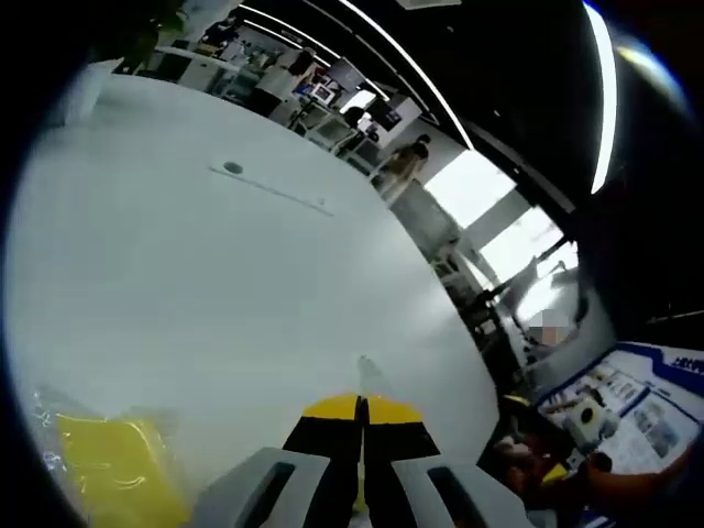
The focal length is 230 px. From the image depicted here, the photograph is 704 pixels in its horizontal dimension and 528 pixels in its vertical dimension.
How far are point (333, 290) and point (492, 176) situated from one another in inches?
205.80

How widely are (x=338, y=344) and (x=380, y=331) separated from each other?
9.4cm

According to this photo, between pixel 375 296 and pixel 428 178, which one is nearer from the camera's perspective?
pixel 375 296

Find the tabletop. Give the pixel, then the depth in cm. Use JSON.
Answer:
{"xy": [220, 286], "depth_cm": 19.4}

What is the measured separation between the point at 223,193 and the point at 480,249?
4597 mm

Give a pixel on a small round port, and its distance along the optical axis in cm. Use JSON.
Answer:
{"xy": [232, 167], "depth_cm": 31.7}

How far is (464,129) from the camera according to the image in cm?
375.2

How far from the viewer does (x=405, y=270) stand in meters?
0.59

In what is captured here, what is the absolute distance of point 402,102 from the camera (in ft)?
15.00

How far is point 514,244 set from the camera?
3.69 m

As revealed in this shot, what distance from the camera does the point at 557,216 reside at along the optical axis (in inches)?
117.88

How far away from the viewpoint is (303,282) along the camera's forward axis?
28.6 centimetres

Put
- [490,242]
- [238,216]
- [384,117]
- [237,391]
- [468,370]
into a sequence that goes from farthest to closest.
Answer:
1. [490,242]
2. [384,117]
3. [468,370]
4. [238,216]
5. [237,391]

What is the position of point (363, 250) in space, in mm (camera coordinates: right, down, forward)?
(0, -74, 474)

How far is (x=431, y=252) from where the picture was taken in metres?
1.45

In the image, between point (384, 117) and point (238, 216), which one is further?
point (384, 117)

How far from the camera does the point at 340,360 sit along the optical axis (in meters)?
0.25

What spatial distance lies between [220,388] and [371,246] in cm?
43.0

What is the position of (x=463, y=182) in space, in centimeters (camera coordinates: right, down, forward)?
(220.0, -230.3, 443.8)
